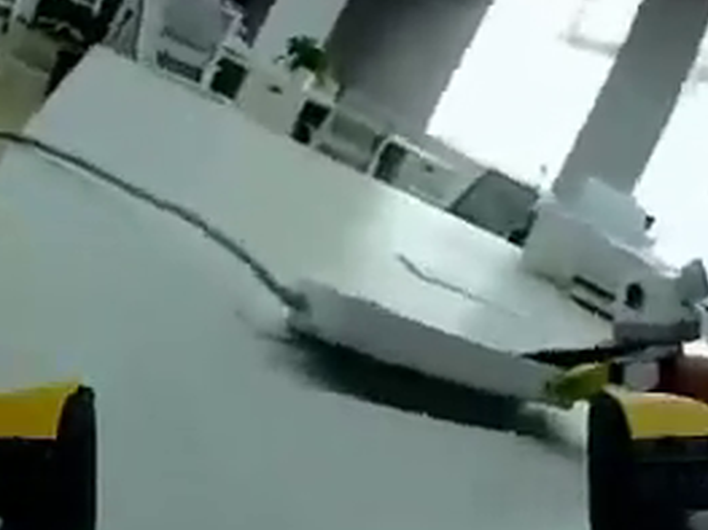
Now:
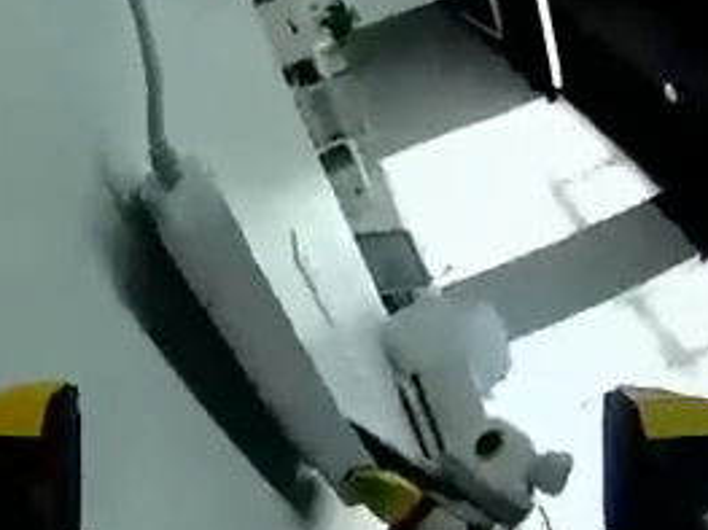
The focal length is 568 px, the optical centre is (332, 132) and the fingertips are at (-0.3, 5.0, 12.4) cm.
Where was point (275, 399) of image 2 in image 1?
[470, 379]
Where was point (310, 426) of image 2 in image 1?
[505, 378]
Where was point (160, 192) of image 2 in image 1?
[305, 317]
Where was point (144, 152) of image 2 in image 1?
[275, 301]
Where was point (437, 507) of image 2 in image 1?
[626, 365]
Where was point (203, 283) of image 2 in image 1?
[379, 347]
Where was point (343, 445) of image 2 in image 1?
[531, 374]
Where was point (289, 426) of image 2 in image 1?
[492, 388]
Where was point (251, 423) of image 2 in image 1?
[467, 404]
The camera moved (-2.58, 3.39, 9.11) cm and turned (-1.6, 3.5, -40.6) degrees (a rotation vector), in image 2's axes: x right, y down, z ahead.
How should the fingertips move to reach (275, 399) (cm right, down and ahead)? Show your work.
Match in image 1: (470, 379)
Lens distortion: too large to triangulate
Estimated depth ≈ 23.8 cm
Right of the camera ≈ -2.6 cm
Down from the camera ≈ 12.2 cm
Offset = (right, down, depth) − fingertips = (-2.6, 12.2, 23.8) − (-0.3, 5.0, 12.4) = (-2.3, 7.2, 11.4) cm
Would the fingertips close on that exact spot? no
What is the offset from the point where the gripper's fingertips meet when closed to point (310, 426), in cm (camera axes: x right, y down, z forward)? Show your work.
Match in image 1: (505, 378)
Lens distortion: too large to triangulate
Estimated depth ≈ 25.0 cm
Right of the camera ≈ -1.1 cm
Down from the camera ≈ 14.4 cm
Offset = (right, down, depth) − fingertips = (-1.1, 14.4, 25.0) − (-0.3, 5.0, 12.4) = (-0.8, 9.4, 12.6) cm
Would the fingertips close on that exact spot? no
